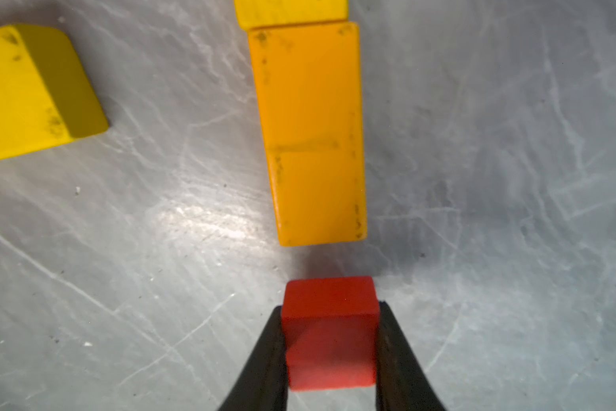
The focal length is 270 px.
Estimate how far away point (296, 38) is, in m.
0.07
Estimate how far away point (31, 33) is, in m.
0.07
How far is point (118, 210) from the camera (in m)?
0.10
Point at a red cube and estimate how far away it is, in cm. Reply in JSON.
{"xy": [330, 310], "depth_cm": 8.3}
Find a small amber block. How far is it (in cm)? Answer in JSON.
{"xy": [306, 61], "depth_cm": 7.2}
